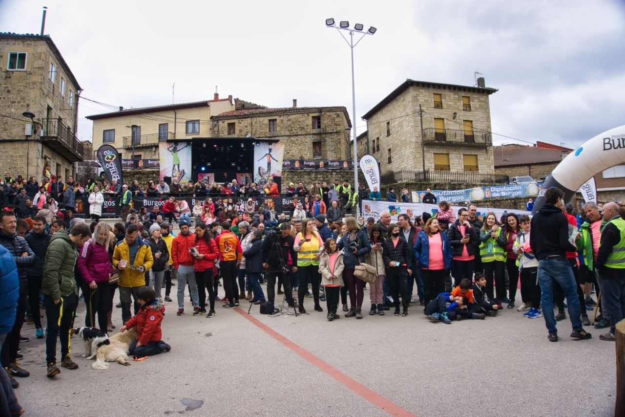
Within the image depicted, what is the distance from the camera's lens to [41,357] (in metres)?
5.42

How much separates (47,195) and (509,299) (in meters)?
17.7

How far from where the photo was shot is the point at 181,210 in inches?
707

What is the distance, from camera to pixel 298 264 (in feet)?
26.5

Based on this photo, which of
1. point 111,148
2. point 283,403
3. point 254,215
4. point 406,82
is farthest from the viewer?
point 406,82

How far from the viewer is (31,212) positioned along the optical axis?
47.9 ft

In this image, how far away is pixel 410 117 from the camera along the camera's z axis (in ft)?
120

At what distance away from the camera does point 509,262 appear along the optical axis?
793 centimetres

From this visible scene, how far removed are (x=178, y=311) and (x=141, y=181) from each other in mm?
28121

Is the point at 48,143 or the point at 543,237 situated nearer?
the point at 543,237

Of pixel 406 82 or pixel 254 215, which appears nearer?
pixel 254 215

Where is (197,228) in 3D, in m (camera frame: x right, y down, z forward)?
(-2.38, 0.42, 8.30)

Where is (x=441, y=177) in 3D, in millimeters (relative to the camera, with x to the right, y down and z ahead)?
(11446, -2737, 35500)

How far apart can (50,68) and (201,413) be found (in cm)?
3069

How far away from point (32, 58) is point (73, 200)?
581 inches

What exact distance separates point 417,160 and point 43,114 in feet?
94.1

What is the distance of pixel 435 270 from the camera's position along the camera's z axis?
302 inches

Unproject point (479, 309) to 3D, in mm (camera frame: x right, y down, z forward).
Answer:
(2963, 1782, 7070)

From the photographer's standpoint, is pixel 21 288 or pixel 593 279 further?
pixel 593 279

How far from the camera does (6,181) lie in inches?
682

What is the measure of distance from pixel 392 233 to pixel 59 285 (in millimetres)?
5482

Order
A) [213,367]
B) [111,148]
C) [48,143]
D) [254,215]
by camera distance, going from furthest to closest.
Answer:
[48,143], [111,148], [254,215], [213,367]

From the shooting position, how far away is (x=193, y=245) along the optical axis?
8.32m
